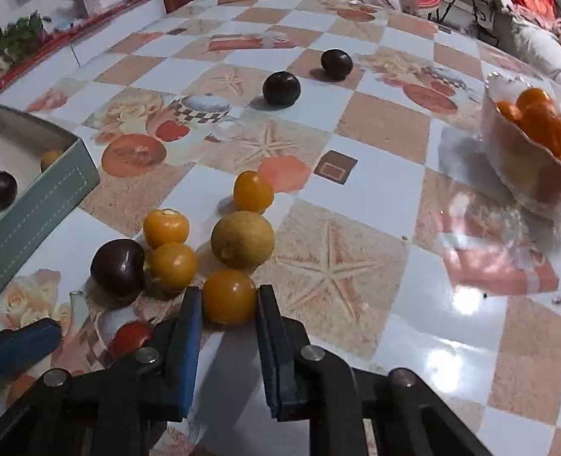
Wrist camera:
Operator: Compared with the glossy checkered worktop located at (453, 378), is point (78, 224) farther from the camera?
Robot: yes
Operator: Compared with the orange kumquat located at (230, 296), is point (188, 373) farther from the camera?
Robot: no
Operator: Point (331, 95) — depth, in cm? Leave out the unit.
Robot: 22.3
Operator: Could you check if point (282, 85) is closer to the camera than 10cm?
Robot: no
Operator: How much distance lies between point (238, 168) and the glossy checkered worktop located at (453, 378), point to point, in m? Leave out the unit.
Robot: 0.161
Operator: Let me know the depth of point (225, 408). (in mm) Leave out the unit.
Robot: 105
